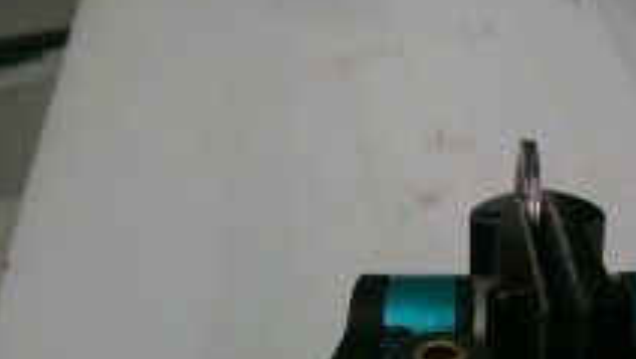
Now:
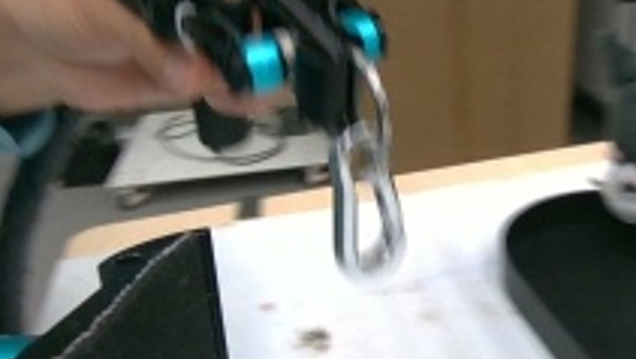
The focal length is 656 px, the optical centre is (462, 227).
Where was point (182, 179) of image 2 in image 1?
out of view
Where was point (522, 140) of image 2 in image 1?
out of view
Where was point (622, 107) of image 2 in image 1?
out of view
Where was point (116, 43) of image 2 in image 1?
out of view
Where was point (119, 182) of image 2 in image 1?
out of view
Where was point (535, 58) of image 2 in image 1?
out of view
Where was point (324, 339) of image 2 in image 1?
out of view
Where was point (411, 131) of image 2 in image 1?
out of view
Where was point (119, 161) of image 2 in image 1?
out of view
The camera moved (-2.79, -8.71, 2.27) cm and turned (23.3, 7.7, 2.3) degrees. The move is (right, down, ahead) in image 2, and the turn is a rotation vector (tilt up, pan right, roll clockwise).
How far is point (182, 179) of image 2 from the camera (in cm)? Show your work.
Same point in image 1: out of view, so can't triangulate
Estimated depth ≈ 197.8 cm
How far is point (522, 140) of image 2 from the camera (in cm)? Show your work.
Same point in image 1: out of view, so can't triangulate
Estimated depth ≈ 222.3 cm
